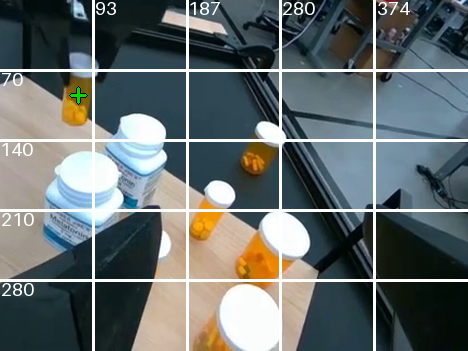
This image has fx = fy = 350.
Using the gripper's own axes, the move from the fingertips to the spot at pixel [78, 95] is 140 mm left, 1 mm up and 202 mm forward.
